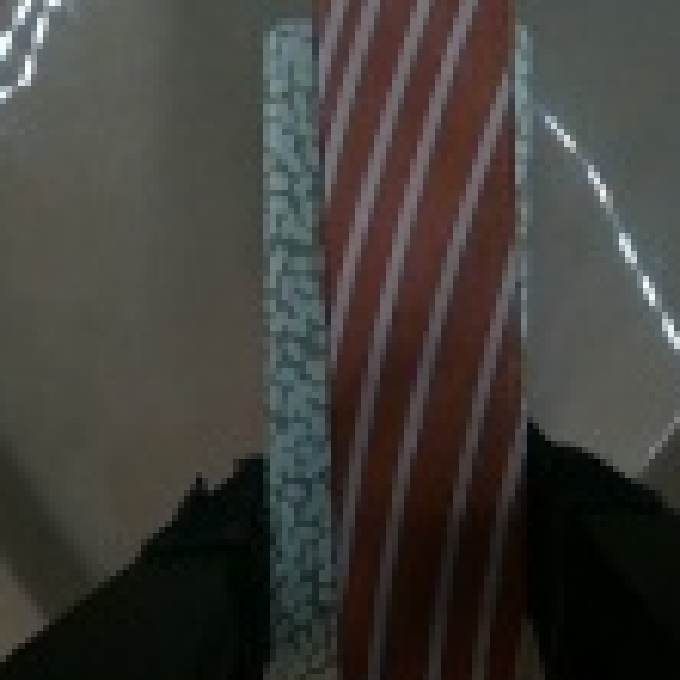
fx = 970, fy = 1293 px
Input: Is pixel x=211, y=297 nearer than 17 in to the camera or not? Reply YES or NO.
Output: YES
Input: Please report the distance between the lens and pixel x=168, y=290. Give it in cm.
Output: I'd estimate 19 cm.
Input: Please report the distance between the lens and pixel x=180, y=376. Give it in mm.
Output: Somewhere near 192 mm.
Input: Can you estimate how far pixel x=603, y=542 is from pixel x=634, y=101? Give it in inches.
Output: About 4 in apart.
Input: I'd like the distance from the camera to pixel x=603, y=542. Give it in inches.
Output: The depth is 4 in.
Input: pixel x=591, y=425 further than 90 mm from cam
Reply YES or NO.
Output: YES
